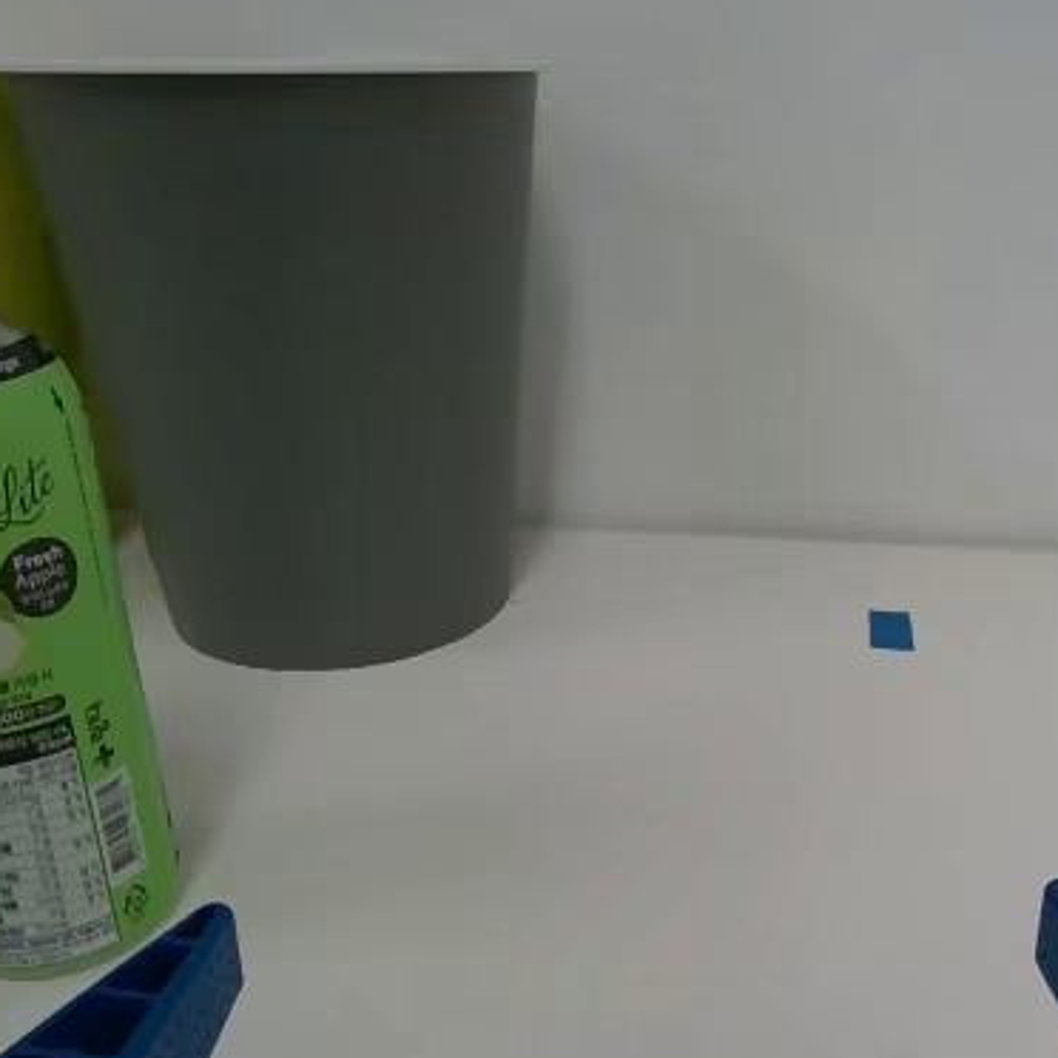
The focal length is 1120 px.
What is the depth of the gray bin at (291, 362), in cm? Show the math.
Physical size ≈ 16.5 cm
Edges: (92, 371), (519, 371)
Size in pixels = 519 - 92 = 427 px
Depth = focal length × physical size / size in pixels = 1120 × 16.5 / 427 = 43.3 cm
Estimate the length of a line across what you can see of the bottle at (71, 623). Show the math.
Physical size ≈ 16.1 cm
Edges: (71, 371), (71, 971)
Size in pixels = 971 - 371 = 600 px
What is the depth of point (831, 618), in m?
0.519
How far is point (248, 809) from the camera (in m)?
0.378
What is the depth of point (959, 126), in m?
0.504
